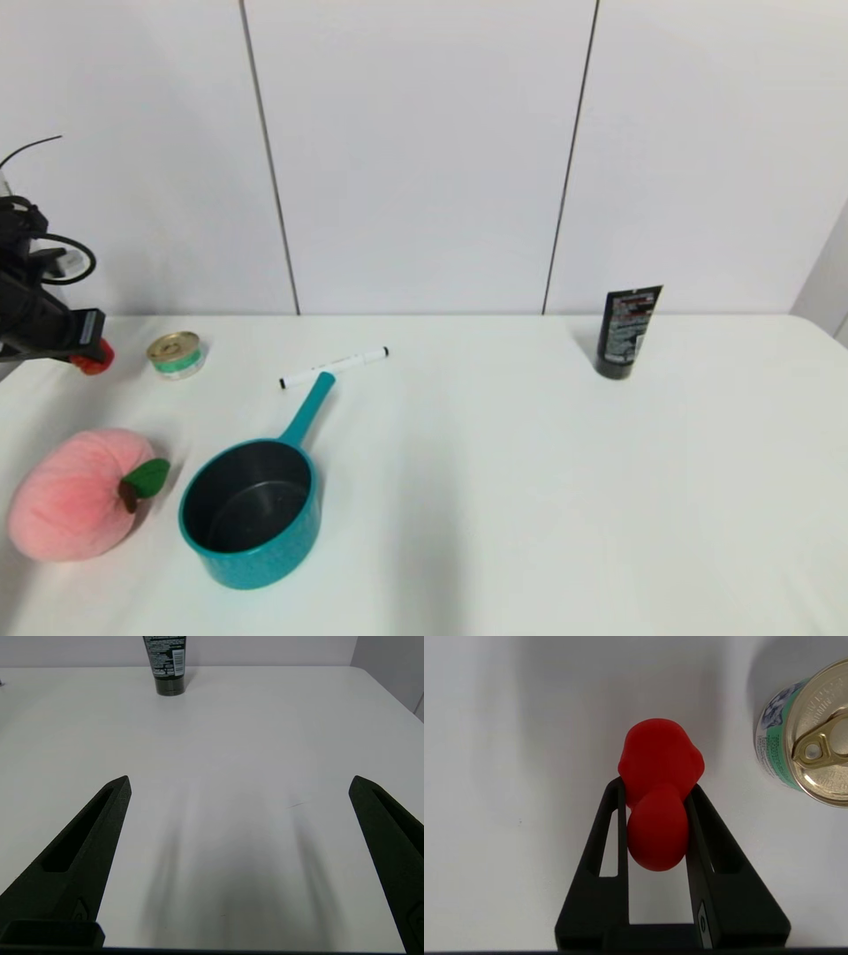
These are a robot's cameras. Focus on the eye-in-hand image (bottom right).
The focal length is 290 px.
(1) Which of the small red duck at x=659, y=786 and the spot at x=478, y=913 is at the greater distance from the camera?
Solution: the spot at x=478, y=913
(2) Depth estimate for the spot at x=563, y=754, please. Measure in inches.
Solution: It's 6.5 in away.
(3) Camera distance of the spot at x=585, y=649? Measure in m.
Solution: About 0.156 m from the camera.
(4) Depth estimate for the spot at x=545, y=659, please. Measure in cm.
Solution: 15.6 cm or so.
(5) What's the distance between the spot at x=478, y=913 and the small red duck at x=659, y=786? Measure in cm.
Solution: Roughly 15.2 cm in a straight line.
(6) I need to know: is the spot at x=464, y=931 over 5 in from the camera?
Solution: yep
